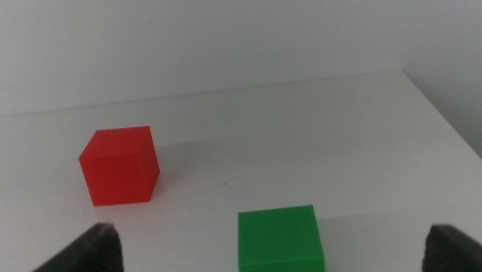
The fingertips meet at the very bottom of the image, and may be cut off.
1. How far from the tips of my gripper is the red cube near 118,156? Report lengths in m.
Approximately 0.315 meters.
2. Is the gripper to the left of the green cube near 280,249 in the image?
Yes.
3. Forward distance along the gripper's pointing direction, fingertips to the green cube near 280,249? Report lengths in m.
About 0.142 meters.
